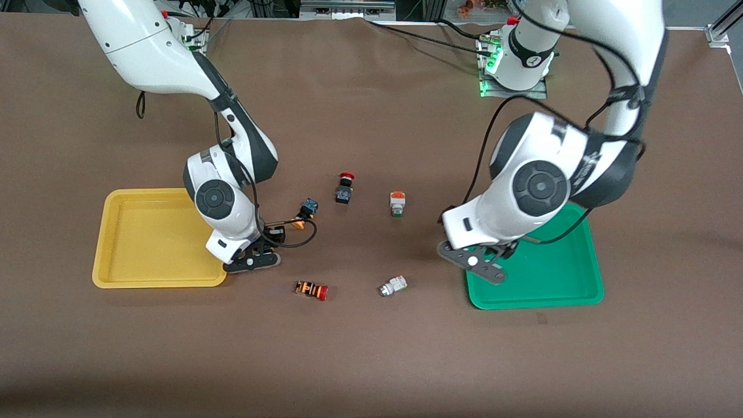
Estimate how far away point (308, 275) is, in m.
1.071
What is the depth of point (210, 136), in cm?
120.3
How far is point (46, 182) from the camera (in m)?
1.157
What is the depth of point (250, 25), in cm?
132.2
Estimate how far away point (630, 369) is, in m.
0.999
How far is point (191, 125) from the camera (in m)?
1.212
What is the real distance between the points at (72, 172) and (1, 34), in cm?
56.4
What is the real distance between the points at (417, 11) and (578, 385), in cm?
203.8
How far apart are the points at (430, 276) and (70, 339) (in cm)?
89.0
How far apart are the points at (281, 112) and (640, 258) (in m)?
1.030
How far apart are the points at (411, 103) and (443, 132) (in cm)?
12.9
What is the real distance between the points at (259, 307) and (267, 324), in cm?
4.7
